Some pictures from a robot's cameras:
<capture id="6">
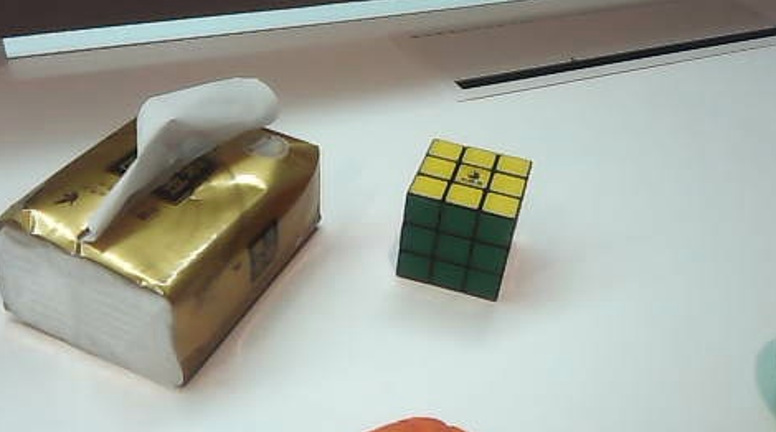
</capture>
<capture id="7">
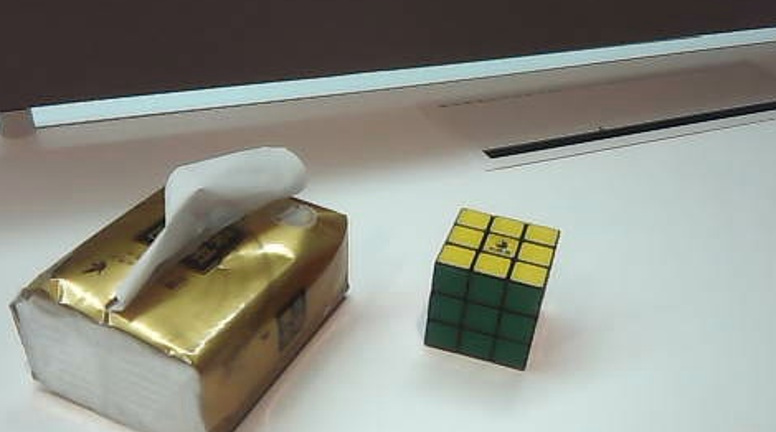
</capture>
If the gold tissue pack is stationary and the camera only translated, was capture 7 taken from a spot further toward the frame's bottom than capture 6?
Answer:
No
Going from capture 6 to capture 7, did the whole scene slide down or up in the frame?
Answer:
Down
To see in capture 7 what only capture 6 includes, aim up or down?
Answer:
Down
